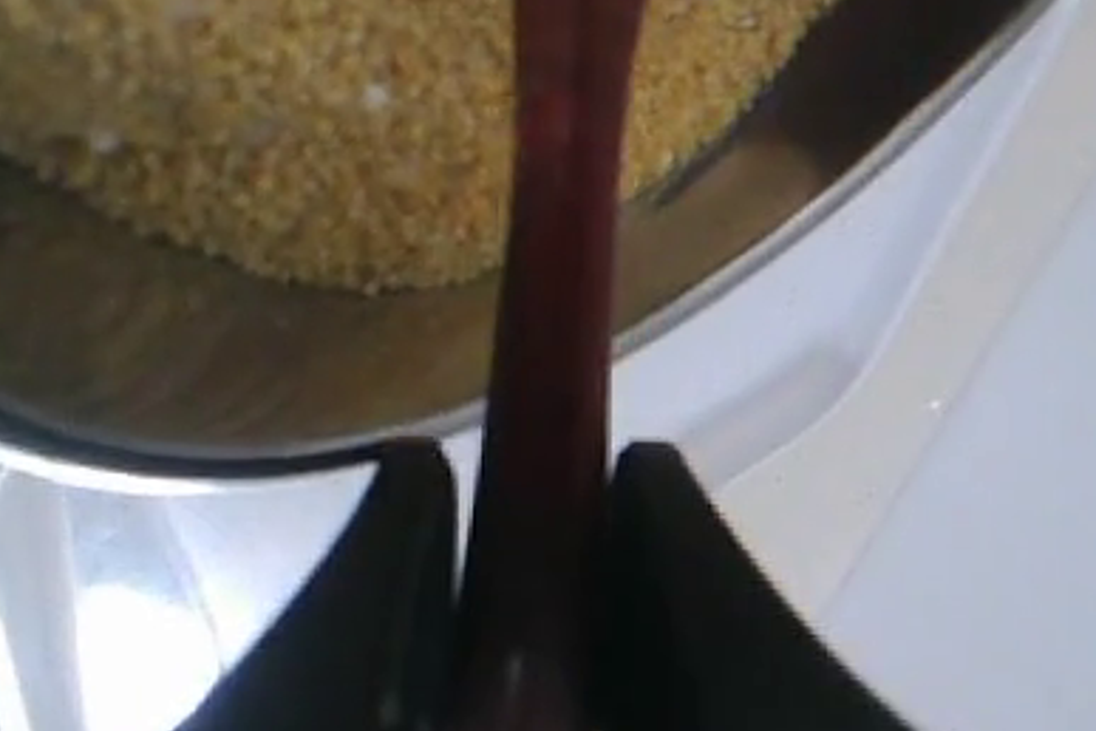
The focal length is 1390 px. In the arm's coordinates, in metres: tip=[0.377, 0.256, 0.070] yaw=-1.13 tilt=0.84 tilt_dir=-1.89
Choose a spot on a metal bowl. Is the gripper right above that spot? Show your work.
Metal bowl: at (49, 332)
Where the gripper would land: (435, 428)
Error right in the picture ≈ -0.026 m
Error up in the picture ≈ 0.033 m
Picture right, in the arm's axes = (cos(yaw), sin(yaw)) = (cos(-1.13), sin(-1.13)) = (0.427, -0.904)
Picture up, in the arm's axes = (-sin(yaw), cos(yaw)) = (0.904, 0.427)
Move = error right · picture right + error up · picture up = -0.026 · (0.427, -0.904) + 0.033 · (0.904, 0.427) = (0.019, 0.038) m
Goal = tip + move = (0.377, 0.256) + (0.019, 0.038) = (0.396, 0.294) m
Distance to move = √(0.019² + 0.038²) = 0.042 m
Lined up (within 0.02 m)? 0.042 ≥ 0.02, so no
